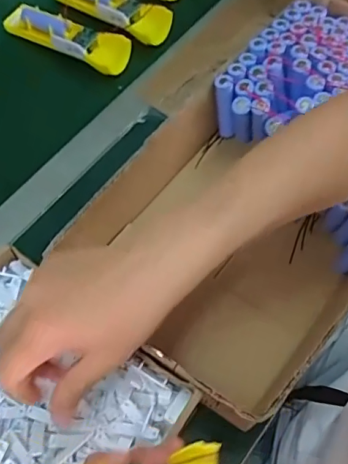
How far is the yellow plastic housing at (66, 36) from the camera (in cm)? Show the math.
Opposite edges: (11, 12), (128, 62)
Physical size ≈ 15.2 cm
Size in pixels = sqrt((128 - 11)^2 + (62 - 12)^2) = 127 px
Focal length ≈ 460 px
Depth = focal length * physical size / size in pixels = 460 * 15.2 / 127 = 55.1 cm
